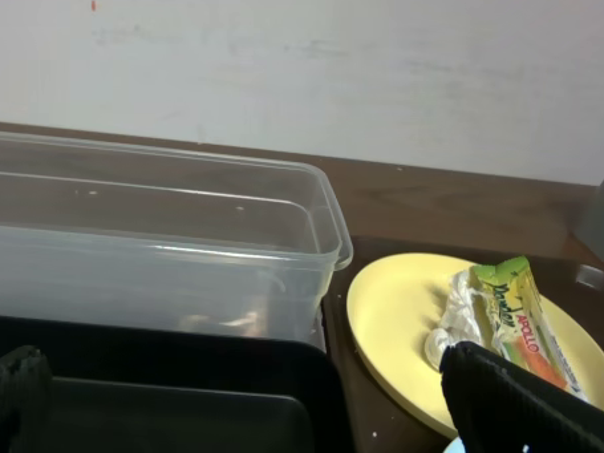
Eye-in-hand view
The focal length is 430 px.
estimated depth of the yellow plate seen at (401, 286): 0.37 m
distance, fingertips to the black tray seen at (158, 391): 0.20 m
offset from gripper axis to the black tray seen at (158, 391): left by 0.05 m, down by 0.14 m
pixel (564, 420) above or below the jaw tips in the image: below
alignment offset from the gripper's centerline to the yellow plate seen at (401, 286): right by 0.14 m, down by 0.15 m
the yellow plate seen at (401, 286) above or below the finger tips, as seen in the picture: above
